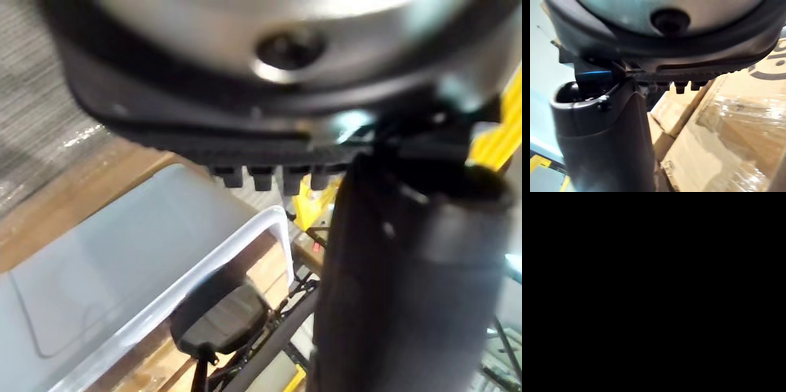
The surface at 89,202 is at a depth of 54 centimetres.
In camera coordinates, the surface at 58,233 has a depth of 52 centimetres.
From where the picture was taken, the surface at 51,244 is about 50 centimetres away.
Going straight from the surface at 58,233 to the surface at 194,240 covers 34 centimetres.
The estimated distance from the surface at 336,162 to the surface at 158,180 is 53 centimetres.
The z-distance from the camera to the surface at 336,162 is 6 centimetres.
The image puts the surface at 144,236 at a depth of 45 centimetres.
